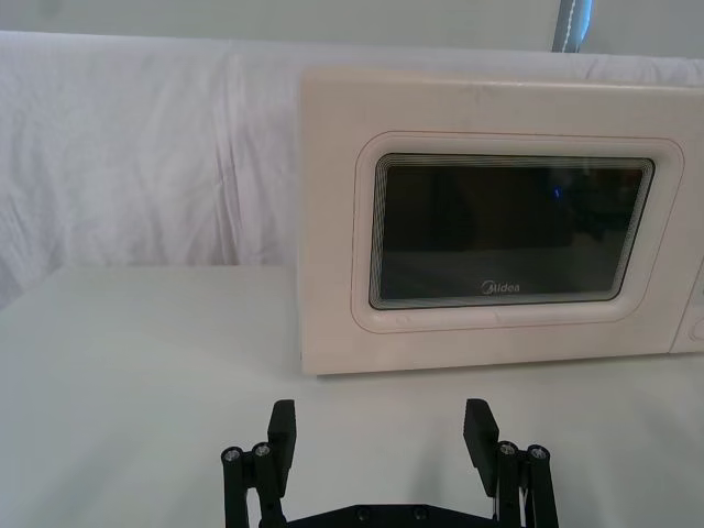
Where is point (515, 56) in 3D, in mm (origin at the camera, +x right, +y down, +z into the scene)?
(234, -305, 632)

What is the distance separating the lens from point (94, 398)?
0.36 m

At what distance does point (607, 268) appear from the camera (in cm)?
37.6

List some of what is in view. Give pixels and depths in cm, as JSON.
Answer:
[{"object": "white cloth", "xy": [142, 154], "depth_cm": 62.3}]

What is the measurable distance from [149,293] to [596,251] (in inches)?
19.53

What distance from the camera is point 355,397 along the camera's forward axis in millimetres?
368

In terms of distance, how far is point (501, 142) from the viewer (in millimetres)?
309

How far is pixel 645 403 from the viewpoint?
36.4cm

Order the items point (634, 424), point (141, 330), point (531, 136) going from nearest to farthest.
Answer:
point (531, 136) < point (634, 424) < point (141, 330)

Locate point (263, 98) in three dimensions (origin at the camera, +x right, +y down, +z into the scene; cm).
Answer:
(-13.0, -23.6, 61.5)

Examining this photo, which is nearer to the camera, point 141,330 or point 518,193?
point 518,193

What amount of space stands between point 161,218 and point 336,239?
17.45 inches

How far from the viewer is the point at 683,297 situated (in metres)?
0.39

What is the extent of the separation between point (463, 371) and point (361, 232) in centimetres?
17.2

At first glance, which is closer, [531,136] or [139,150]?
[531,136]

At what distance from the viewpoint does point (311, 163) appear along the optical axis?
0.967 ft

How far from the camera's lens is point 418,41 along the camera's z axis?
0.83 meters

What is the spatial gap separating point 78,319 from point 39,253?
0.26 meters
